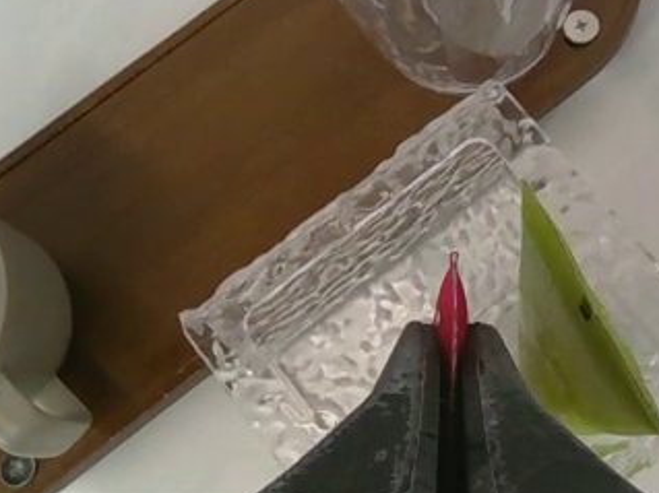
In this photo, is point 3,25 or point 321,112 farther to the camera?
point 3,25

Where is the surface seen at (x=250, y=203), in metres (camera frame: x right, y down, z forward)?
(-0.024, -0.014, 0.290)

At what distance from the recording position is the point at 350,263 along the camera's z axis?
238mm

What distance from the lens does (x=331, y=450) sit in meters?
0.093

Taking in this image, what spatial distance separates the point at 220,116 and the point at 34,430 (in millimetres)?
113

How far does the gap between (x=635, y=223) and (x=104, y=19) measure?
0.210 metres

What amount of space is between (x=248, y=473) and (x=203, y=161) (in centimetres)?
10.2

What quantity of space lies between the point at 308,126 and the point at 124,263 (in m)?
0.072

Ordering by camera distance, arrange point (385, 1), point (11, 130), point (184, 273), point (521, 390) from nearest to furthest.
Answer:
point (521, 390), point (385, 1), point (184, 273), point (11, 130)

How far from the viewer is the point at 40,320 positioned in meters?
0.259

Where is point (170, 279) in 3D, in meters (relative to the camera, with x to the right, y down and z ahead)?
(-0.048, 0.010, 0.290)

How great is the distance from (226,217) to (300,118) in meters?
0.040

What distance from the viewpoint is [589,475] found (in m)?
0.082

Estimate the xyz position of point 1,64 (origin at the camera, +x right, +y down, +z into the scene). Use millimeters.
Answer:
(-121, -68, 353)

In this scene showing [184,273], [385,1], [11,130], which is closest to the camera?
[385,1]

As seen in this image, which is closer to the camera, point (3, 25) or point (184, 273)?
point (184, 273)

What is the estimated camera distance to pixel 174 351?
0.283 meters

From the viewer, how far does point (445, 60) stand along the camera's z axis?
0.250 m

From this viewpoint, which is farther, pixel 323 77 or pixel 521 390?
pixel 323 77

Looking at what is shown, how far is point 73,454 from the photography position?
0.283m

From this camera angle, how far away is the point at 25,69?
0.350 meters

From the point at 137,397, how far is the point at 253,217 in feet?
0.213

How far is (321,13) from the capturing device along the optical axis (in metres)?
0.301
